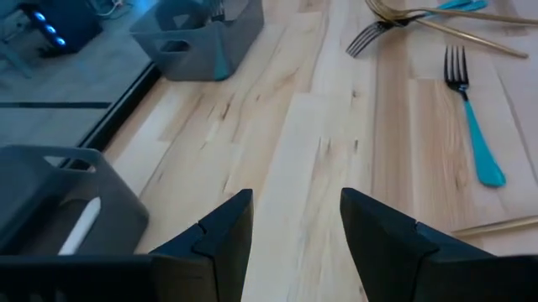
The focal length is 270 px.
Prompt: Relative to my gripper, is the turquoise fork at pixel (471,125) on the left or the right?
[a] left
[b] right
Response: [b] right

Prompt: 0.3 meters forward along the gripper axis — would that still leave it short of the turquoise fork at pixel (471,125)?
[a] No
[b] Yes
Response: [a] No

